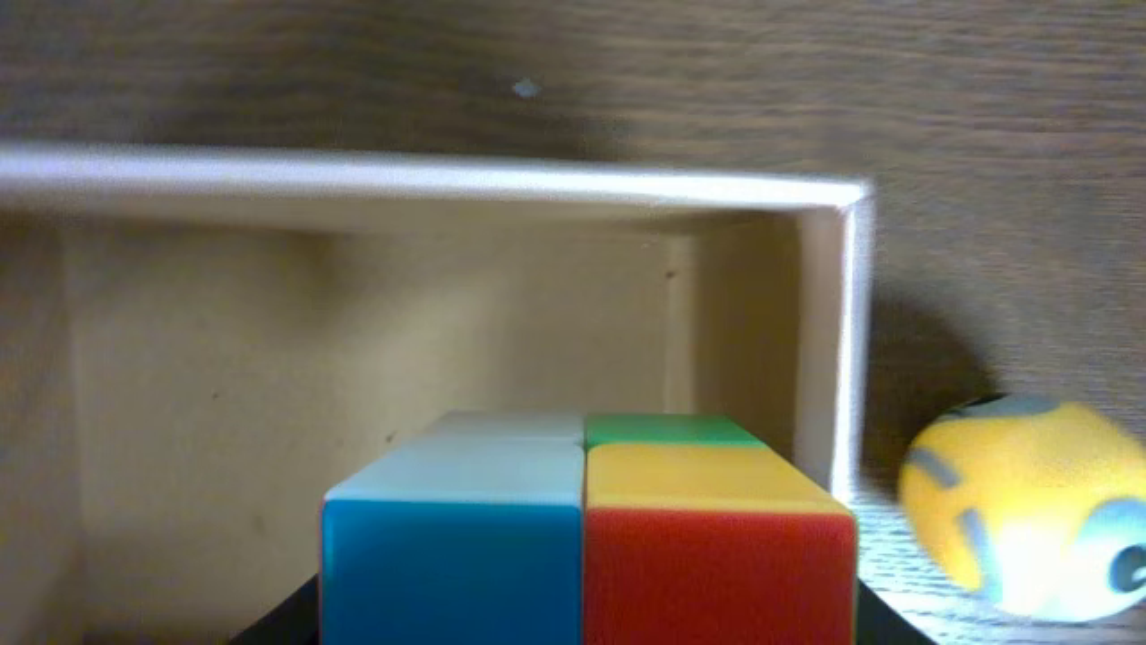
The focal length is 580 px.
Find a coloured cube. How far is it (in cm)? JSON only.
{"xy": [718, 536], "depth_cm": 5.9}
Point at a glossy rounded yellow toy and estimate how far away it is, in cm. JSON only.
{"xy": [1025, 468], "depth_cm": 13.9}
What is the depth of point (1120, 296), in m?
0.184
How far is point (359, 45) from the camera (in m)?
0.170
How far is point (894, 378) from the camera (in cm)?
18.4
